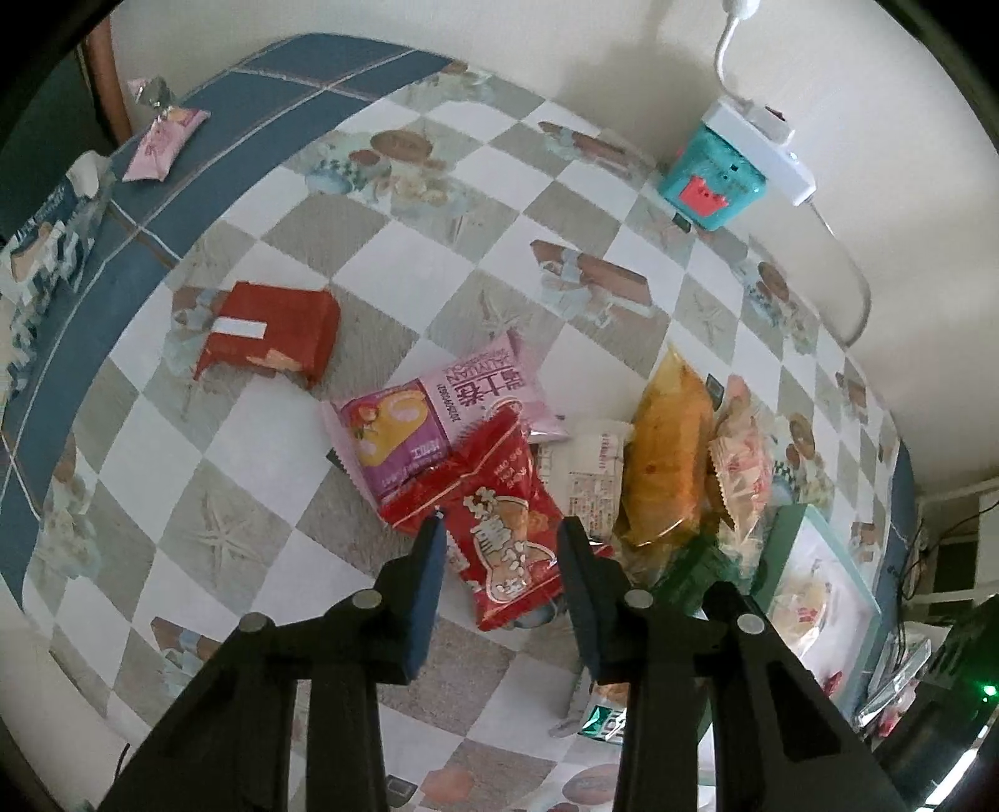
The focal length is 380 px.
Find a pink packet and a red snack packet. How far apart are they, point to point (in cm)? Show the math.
Pink packet: at (386, 435), depth ≈ 16.0 cm
Red snack packet: at (501, 517), depth ≈ 15.3 cm
Difference in the image plane ≈ 5.9 cm
Depth difference = 16.0 - 15.3 = 0.7 cm
Straight-line distance = √(difference in the image plane² + depth difference²) = √(5.9² + 0.7²) = 5.9 cm
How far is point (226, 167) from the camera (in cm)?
19.4
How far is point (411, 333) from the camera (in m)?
0.20
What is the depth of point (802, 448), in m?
0.28
